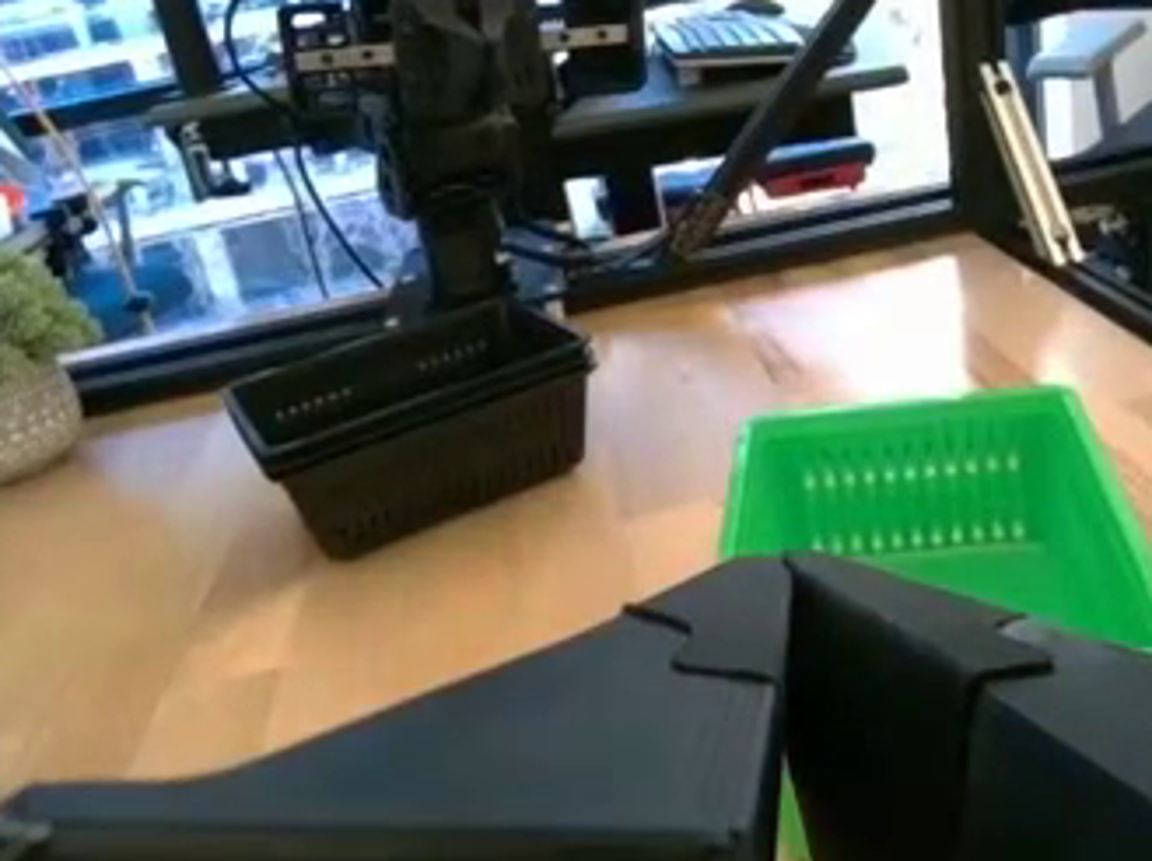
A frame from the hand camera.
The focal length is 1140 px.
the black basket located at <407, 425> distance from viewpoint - 20.0 inches
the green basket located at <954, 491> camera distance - 16.1 inches
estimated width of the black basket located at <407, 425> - 6.0 inches
